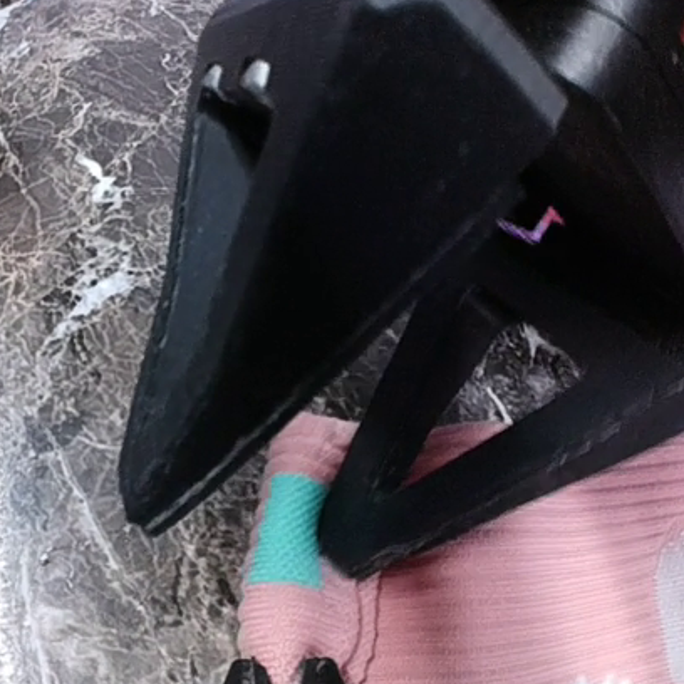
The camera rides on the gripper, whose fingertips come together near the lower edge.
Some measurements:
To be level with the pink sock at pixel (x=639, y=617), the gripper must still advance 15 mm.
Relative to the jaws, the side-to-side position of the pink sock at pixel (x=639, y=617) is 84 mm to the right.
